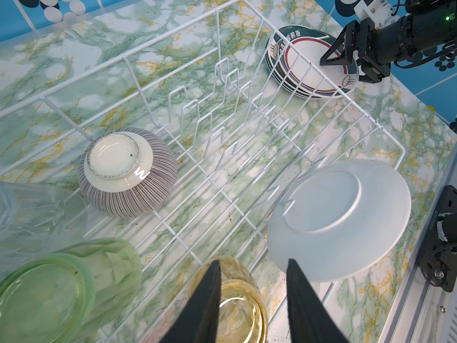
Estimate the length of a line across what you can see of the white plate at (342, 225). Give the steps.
Actual size ≈ 16.2 cm
Edge pixels: (269, 251), (408, 189)
Apparent size = sqrt((408 - 269)^2 + (251 - 189)^2) = 152 px
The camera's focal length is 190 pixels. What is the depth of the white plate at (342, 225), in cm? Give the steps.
Depth = focal length * actual size / apparent size = 190 * 16.2 / 152 = 20.2 cm
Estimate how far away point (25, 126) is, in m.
0.27
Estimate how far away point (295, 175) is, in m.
0.35
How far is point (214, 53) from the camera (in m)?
0.40
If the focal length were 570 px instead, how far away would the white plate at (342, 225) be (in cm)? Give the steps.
Depth = focal length * actual size / apparent size = 570 * 16.2 / 152 = 60.8 cm
